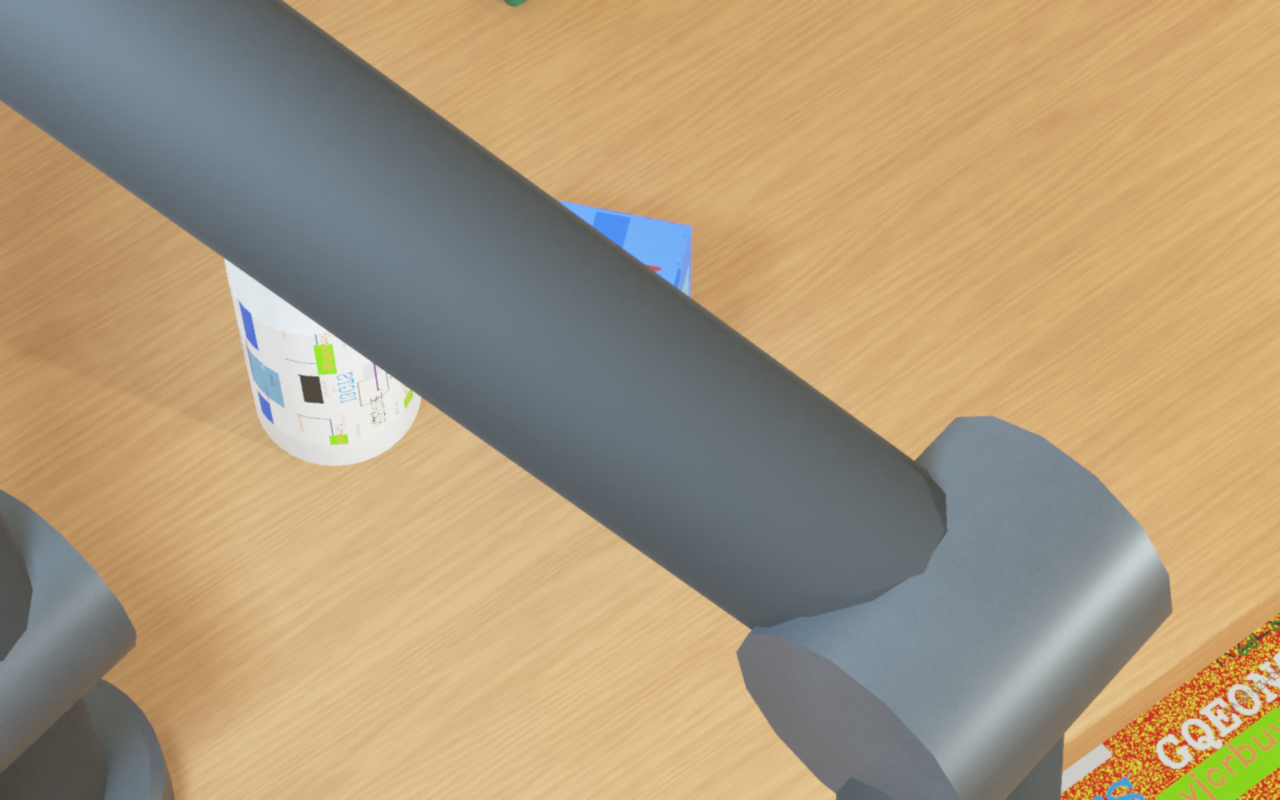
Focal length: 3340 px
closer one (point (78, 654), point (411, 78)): point (78, 654)
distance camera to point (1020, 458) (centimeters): 68.7
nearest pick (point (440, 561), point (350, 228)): point (350, 228)
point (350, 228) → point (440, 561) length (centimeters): 48.8
